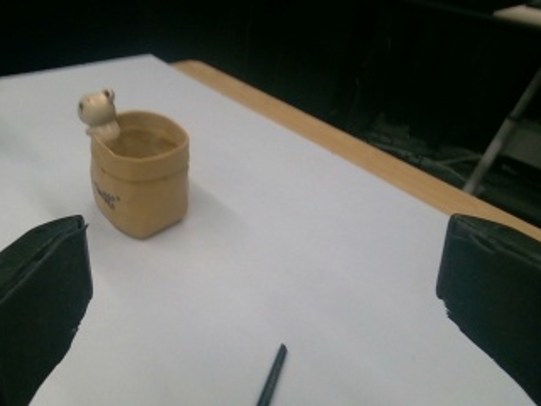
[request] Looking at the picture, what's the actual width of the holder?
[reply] 3.1 inches
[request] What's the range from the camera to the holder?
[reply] 10.1 inches
